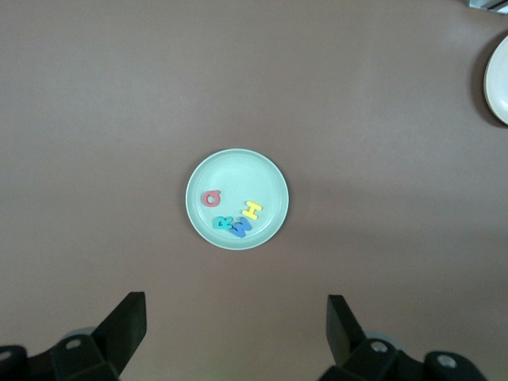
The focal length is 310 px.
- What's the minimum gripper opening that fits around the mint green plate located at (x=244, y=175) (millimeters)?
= 199
